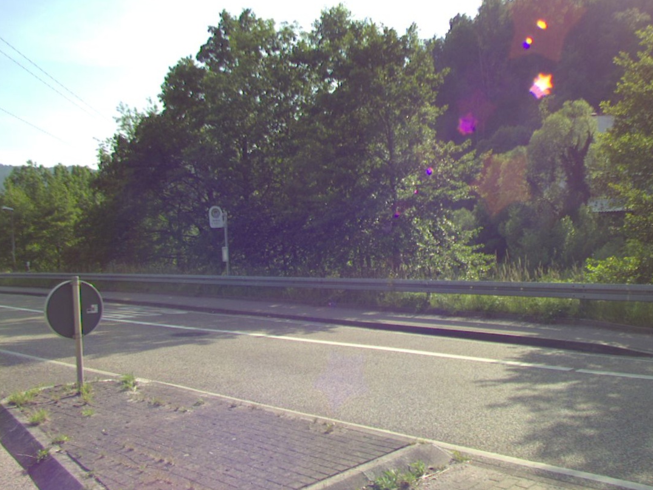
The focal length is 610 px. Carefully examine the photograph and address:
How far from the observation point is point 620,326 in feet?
36.4

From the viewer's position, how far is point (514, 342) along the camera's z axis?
36.6 feet

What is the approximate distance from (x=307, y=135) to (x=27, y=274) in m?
25.4

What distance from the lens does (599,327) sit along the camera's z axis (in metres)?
11.3

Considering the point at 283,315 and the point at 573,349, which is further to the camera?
the point at 283,315

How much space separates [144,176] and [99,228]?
535cm

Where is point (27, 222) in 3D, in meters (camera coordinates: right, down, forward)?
(-22.86, -1.65, 47.66)

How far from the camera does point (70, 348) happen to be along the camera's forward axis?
1087 cm

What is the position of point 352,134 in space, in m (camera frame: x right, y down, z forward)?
(0.91, -3.69, 20.97)

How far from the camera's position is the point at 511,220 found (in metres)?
51.3

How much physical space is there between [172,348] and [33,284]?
2768 centimetres

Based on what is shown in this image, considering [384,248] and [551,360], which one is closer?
[551,360]

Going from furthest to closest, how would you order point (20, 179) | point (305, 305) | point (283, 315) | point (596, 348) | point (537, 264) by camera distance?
point (20, 179) > point (537, 264) > point (305, 305) > point (283, 315) > point (596, 348)

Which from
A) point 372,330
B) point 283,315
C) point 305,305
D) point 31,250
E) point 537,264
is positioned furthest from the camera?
point 31,250

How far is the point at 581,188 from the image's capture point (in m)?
52.1

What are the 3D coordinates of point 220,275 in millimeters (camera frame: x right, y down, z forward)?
(-4306, 1196, 24968)

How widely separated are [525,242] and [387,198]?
25527 millimetres

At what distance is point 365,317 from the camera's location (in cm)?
1497

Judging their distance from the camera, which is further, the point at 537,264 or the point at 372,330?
the point at 537,264

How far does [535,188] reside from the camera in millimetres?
52617

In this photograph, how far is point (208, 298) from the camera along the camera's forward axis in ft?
72.7

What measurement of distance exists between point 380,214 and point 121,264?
749 inches

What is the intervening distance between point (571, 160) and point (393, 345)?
45877 mm
